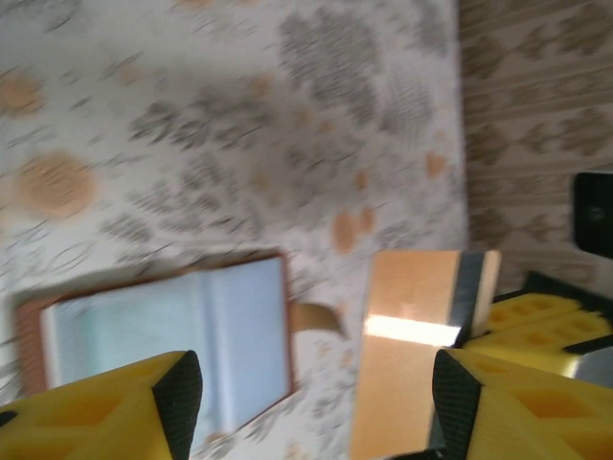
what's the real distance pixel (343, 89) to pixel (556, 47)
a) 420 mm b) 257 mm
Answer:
a
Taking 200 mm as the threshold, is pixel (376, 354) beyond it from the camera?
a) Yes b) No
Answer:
b
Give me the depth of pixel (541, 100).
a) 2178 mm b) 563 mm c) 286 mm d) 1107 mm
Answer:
b
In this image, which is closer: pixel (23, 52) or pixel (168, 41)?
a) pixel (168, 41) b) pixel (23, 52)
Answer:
b
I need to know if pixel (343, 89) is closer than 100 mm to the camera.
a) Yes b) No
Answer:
b
